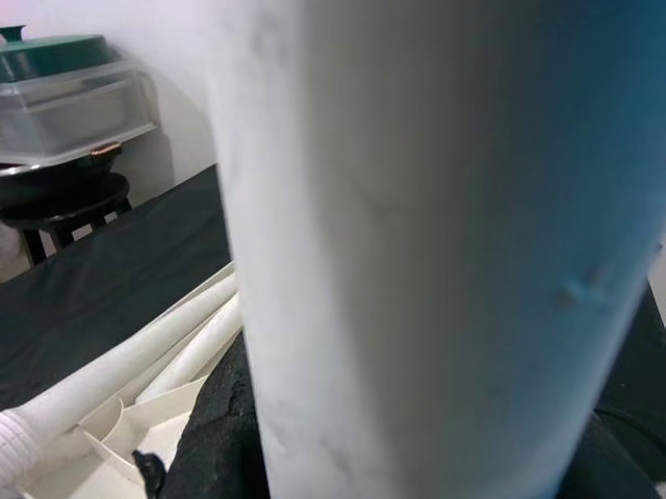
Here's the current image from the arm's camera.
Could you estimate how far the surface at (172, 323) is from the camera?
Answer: 42.6 centimeters
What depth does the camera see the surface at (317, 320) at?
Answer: 5.6 centimeters
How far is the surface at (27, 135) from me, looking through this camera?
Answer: 78.2 centimeters
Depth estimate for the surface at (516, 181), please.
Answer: 4.6 centimeters
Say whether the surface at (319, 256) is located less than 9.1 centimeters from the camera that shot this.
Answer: yes
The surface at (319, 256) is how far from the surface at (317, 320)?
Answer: 0.9 centimeters
